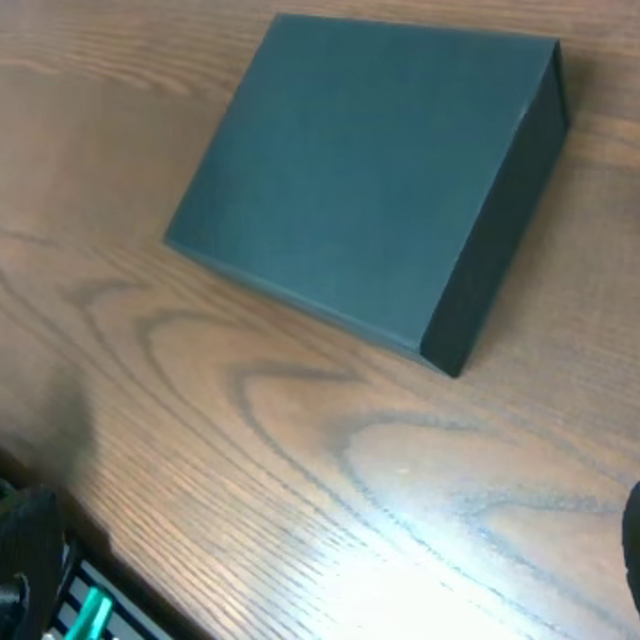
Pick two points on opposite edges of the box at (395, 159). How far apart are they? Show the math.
Actual span ≈ 21.0 cm
Edges: (239, 89), (527, 219)
Span in the image = √((527 - 239)² + (219 - 89)²) = 316 px
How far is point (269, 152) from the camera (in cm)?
36.8
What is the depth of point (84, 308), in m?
0.53
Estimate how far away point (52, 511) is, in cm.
9.3
